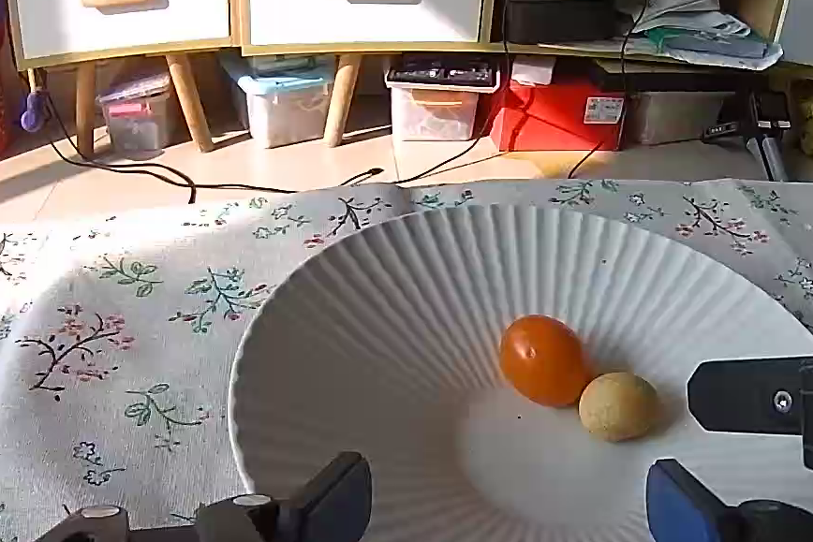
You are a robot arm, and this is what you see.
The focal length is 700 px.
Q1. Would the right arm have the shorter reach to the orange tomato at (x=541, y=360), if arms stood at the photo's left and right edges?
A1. yes

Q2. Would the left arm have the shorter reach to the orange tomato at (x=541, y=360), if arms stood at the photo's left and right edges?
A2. no

